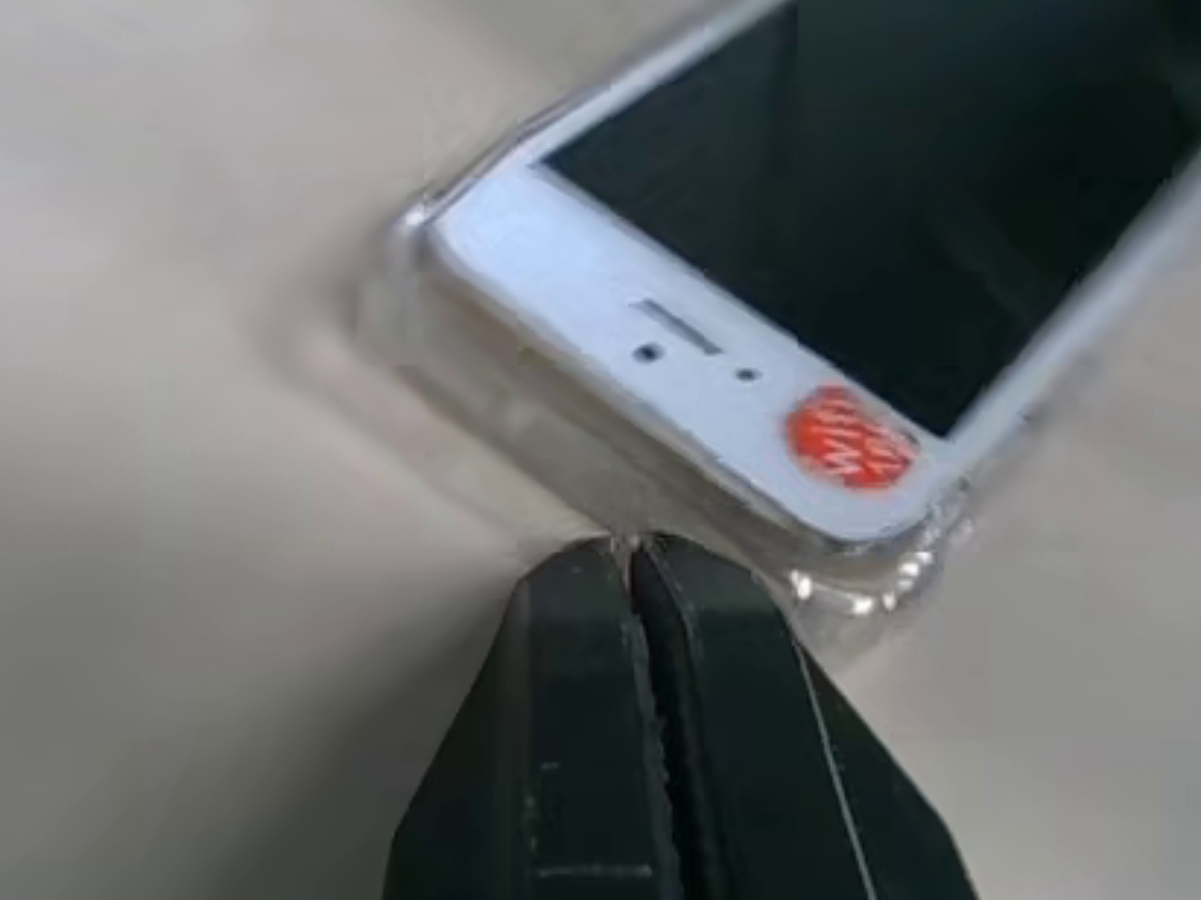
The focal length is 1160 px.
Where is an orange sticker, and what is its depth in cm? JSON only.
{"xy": [848, 433], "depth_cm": 10.9}
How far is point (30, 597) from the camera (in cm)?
9.8
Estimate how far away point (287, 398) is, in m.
0.113
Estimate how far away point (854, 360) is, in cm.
11.4
